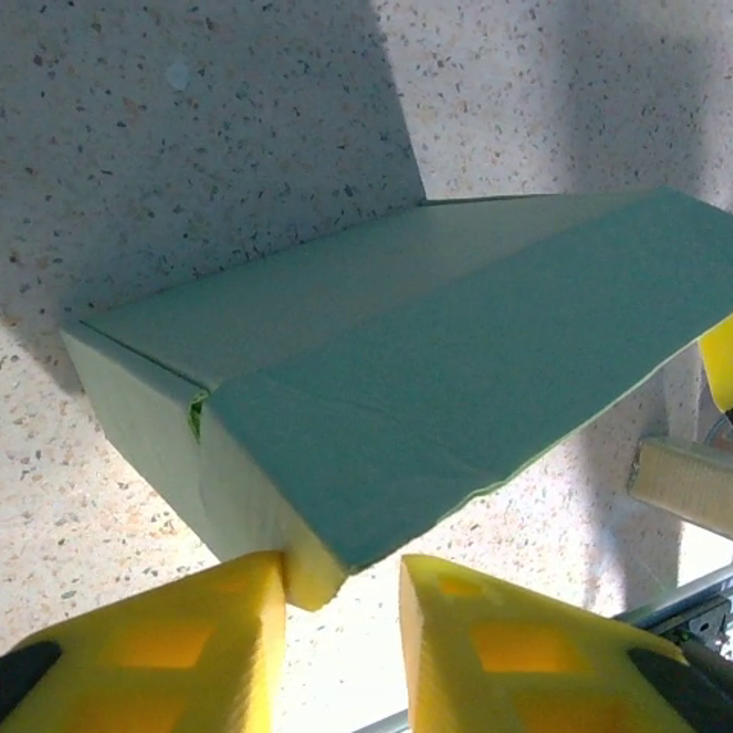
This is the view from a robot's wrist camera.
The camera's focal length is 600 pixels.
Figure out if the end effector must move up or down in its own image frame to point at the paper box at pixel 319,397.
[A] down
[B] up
B
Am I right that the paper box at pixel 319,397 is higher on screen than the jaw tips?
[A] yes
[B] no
A
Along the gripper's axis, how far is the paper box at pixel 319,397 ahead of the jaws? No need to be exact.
2 cm
